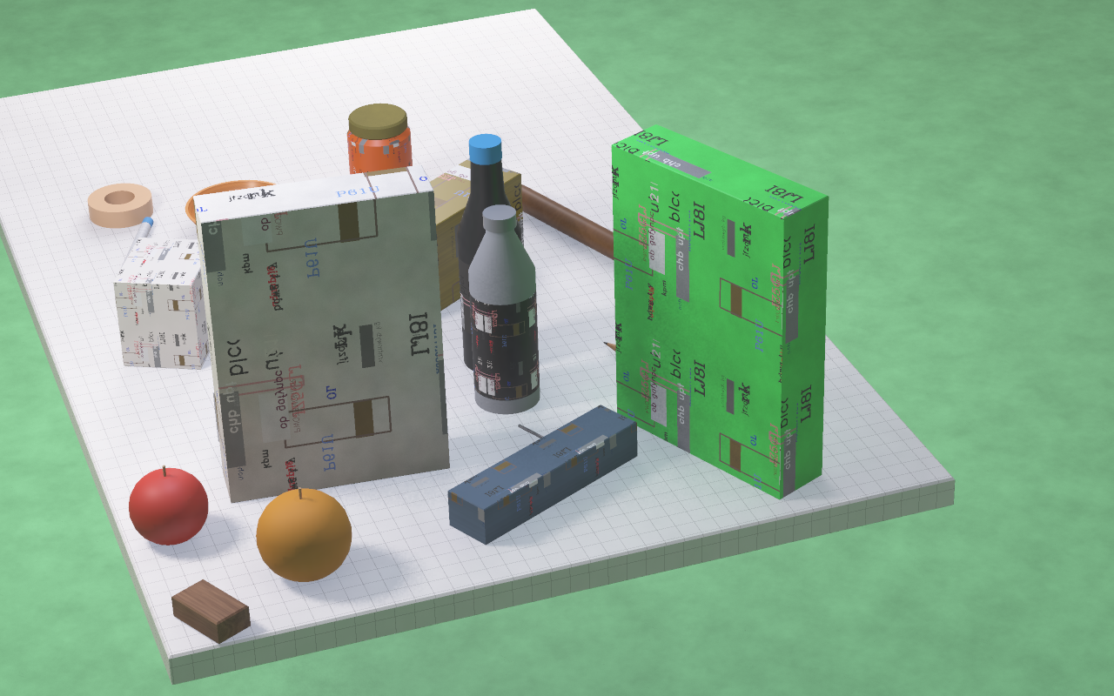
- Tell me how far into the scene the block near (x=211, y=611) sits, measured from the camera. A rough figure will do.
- 7 feet
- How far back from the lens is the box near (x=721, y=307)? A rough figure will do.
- 8 feet
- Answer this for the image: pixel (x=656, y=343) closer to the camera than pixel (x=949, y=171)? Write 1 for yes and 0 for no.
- 1
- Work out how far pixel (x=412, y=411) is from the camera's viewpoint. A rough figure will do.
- 8 feet
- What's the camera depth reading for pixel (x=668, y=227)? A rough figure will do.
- 8 feet
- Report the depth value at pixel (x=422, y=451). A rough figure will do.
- 8 feet
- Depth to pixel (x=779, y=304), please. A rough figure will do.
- 7 feet
